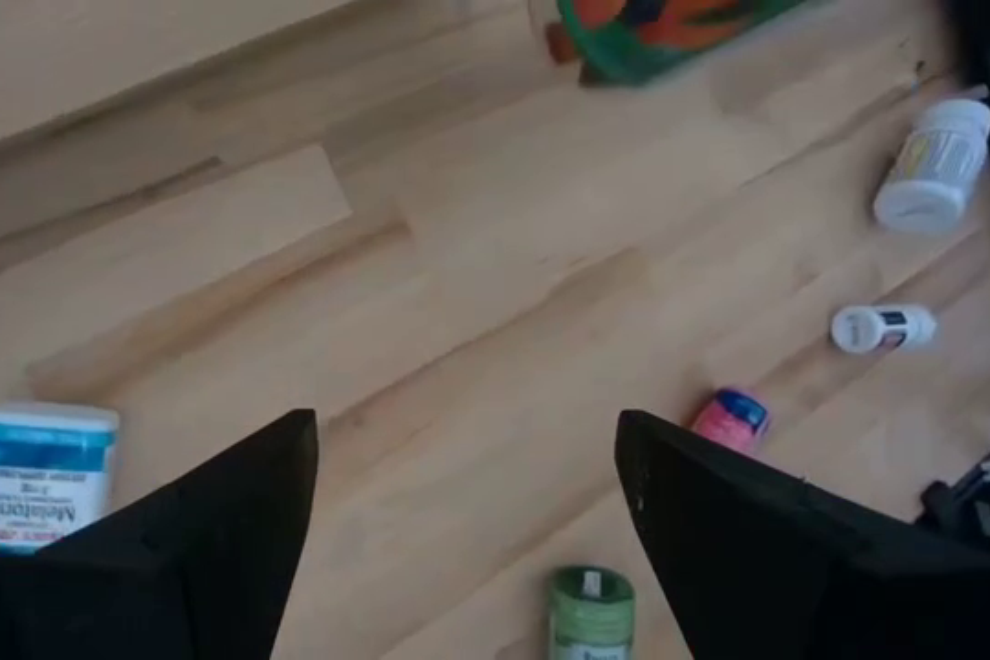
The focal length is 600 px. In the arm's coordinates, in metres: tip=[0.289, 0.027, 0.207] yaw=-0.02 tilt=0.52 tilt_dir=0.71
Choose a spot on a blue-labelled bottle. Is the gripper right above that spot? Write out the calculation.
Blue-labelled bottle: at (39, 481)
Where the gripper would land: (278, 368)
Error right in the image ≈ -0.103 m
Error up in the image ≈ -0.041 m
Image right, in the arm's axes = (cos(yaw), sin(yaw)) = (cos(-0.02), sin(-0.02)) = (1.000, -0.020)
Image up, in the arm's axes = (-sin(yaw), cos(yaw)) = (0.020, 1.000)
Move = error right × image right + error up × image up = -0.103 × (1.000, -0.020) + (-0.041) × (0.020, 1.000) = (-0.104, -0.039) m
Target = tip + move = (0.289, 0.027) + (-0.104, -0.039) = (0.185, -0.012) m
Distance to move = √((-0.104)² + (-0.039)²) = 0.111 m
Lined up (within 0.02 m)? 0.111 ≥ 0.02, so no
